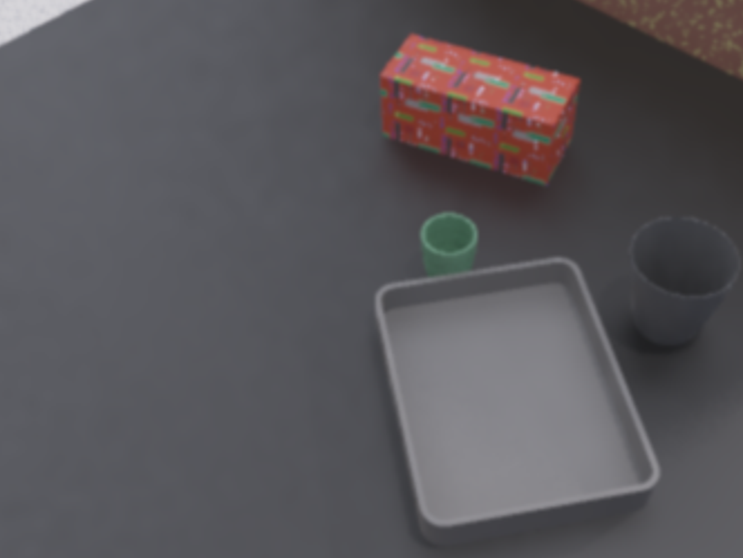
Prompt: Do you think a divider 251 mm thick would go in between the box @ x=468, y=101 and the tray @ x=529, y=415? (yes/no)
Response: no

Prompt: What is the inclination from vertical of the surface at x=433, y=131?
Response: 0°

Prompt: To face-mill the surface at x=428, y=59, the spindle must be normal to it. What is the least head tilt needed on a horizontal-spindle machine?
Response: 90°

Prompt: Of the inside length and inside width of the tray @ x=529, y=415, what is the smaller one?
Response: 177 mm

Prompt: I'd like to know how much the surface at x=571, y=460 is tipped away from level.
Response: 0°

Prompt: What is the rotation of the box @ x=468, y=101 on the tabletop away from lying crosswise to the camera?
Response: 27°

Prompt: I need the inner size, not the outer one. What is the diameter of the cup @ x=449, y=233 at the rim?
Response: 46 mm

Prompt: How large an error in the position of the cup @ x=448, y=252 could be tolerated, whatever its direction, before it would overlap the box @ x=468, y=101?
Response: 125 mm

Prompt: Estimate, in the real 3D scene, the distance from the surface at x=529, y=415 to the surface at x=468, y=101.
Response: 326 mm

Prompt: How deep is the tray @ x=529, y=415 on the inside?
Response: 30 mm

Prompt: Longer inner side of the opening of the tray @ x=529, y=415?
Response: 228 mm

